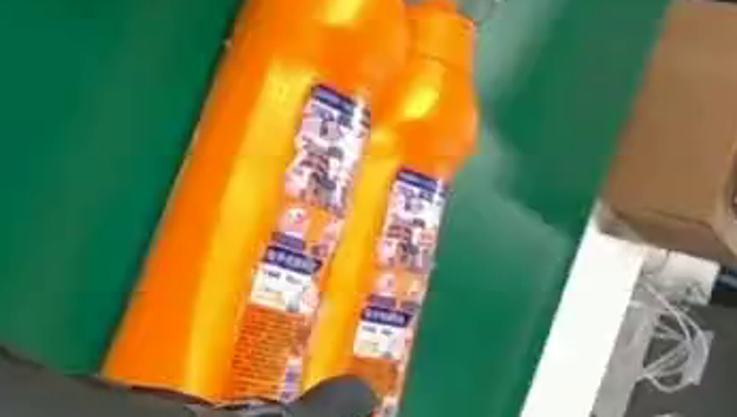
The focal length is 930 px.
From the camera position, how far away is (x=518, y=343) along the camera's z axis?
0.77 meters

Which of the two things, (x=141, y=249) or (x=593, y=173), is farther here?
(x=593, y=173)

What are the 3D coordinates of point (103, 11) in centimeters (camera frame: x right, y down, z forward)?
(-10.0, -7.6, 37.2)

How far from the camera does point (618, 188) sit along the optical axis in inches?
32.71

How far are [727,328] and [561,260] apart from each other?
0.30 meters

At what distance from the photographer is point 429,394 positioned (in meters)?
0.67

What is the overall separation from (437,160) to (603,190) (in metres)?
0.41

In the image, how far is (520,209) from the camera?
0.72 meters

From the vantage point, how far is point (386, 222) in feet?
1.51

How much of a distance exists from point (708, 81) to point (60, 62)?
61.1cm

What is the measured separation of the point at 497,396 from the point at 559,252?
0.14m

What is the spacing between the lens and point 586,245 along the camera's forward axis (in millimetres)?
842

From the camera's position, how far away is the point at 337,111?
0.41 meters

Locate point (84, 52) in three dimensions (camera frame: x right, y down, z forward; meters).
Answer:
(-0.106, -0.059, 0.369)

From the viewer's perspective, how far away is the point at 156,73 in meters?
0.40

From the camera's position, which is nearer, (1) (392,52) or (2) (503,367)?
(1) (392,52)

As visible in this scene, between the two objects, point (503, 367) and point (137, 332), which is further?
point (503, 367)

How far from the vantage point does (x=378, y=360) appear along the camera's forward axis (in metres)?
0.47

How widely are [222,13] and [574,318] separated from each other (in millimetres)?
502

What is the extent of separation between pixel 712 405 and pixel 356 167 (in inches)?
27.77

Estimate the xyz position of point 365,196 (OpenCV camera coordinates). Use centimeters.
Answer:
(0.0, -0.5, 45.0)
